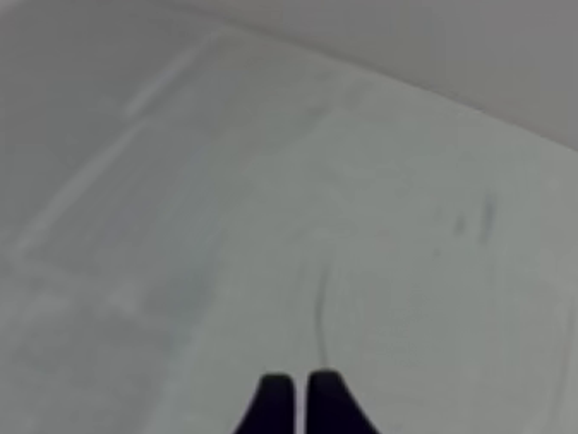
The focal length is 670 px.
Am I right that the point at 445,325 is closer to the camera than the point at 520,150, or not? Yes or no?
Yes.
Which one is deeper in the image, the point at 400,203 or the point at 225,81? Answer in a sentence.
Measured from the camera, the farther of the point at 225,81 and the point at 400,203 is the point at 225,81.
The point at 194,373 is how far from the camera? Answer in a sentence.
From the lens, the point at 194,373 is about 13.5 in away.
i need the depth for the point at 443,112
Tell me briefly.
The point at 443,112 is at a depth of 25.2 in.
What's the depth of the point at 354,144 in this frame? Answer in a sentence.
The point at 354,144 has a depth from the camera of 21.8 in.
